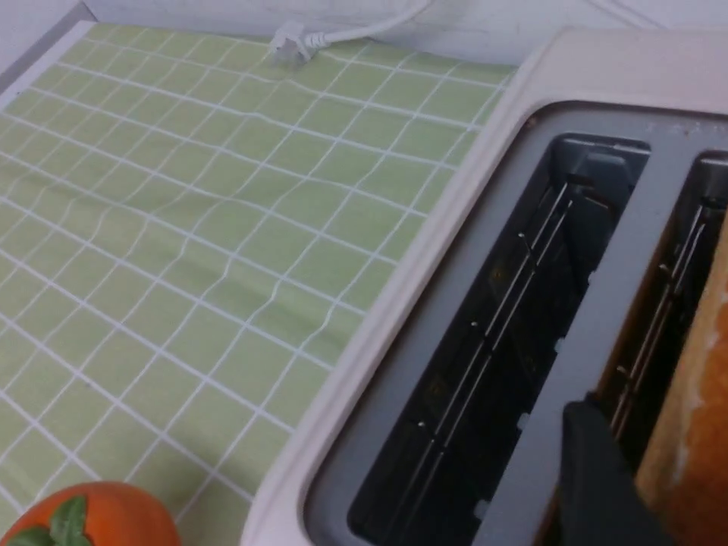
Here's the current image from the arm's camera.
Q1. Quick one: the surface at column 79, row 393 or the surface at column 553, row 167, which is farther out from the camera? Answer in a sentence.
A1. Depth comparison of the surface at column 553, row 167 and the surface at column 79, row 393: the farther is the surface at column 79, row 393.

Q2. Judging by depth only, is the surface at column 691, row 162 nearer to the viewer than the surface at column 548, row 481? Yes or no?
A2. no

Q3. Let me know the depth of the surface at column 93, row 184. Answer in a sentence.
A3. The surface at column 93, row 184 lies at roughly 62.6 centimetres from the camera.

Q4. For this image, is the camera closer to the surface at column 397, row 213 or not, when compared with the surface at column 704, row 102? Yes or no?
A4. no

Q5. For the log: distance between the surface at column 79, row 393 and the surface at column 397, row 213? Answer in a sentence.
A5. Taking depth into account, the surface at column 79, row 393 and the surface at column 397, row 213 are 24.1 centimetres apart.

